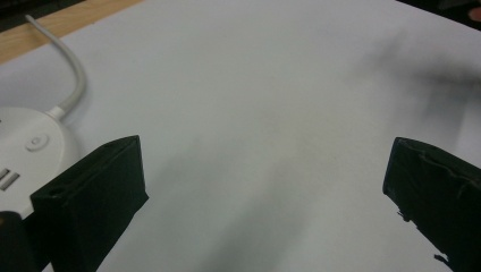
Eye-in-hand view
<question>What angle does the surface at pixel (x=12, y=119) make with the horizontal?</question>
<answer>1°</answer>
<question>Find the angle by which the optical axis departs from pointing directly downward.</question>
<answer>35°</answer>
